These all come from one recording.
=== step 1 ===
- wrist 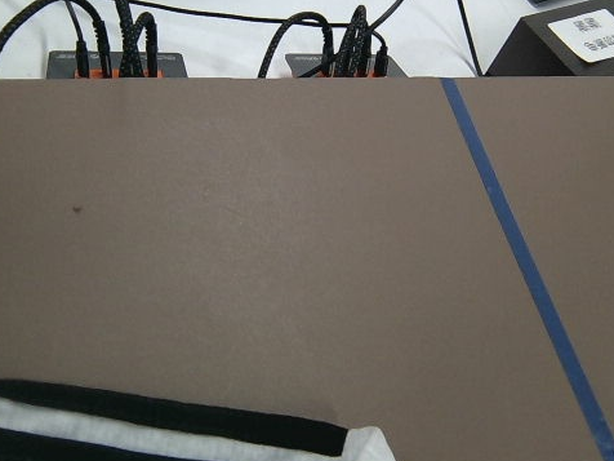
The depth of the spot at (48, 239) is 26cm.
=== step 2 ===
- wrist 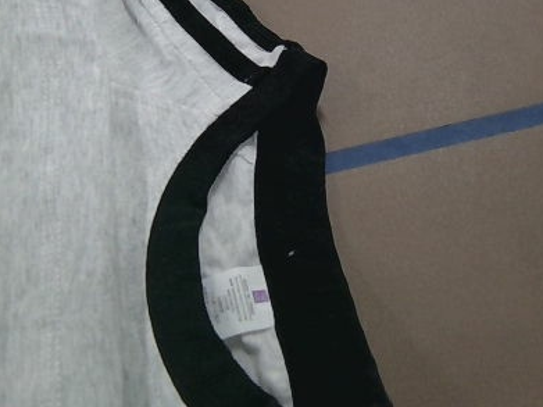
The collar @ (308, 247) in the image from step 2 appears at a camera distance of 24cm.
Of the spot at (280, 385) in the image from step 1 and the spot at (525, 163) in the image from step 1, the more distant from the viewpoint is the spot at (525, 163) in the image from step 1.
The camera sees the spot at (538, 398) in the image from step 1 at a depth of 27cm.
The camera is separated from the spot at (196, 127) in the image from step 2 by 27cm.
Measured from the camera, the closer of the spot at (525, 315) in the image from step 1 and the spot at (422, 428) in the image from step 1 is the spot at (422, 428) in the image from step 1.
